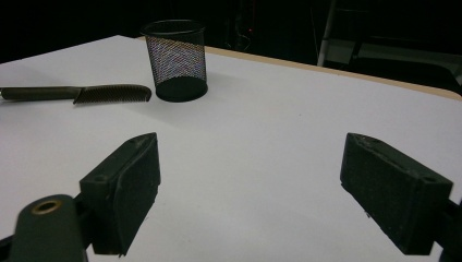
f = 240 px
Operator: If you push the comb toward the centre of the photo, on which side of it are you, right or left? Answer in JSON.
Robot: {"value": "left"}
Operator: To lose sight of the comb as quickly as possible by panning, which way should the camera go, right or left? Answer in JSON.
Robot: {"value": "right"}
